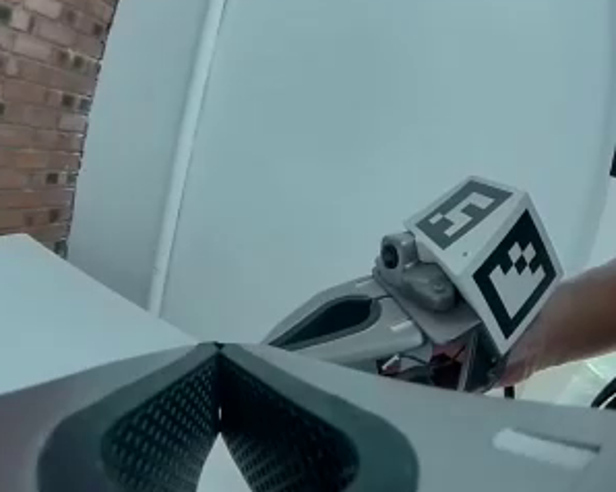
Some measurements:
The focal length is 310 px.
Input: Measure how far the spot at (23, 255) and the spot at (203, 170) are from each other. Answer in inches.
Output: Roughly 19.1 in in a straight line.
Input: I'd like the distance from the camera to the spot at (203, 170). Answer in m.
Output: 0.708 m from the camera.
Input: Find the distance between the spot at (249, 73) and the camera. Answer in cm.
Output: 64.1 cm or so.
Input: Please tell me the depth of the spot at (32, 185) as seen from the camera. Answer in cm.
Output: Roughly 64.8 cm from the viewpoint.
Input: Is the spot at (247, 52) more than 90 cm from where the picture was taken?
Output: no
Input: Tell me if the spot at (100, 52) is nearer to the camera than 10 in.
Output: no
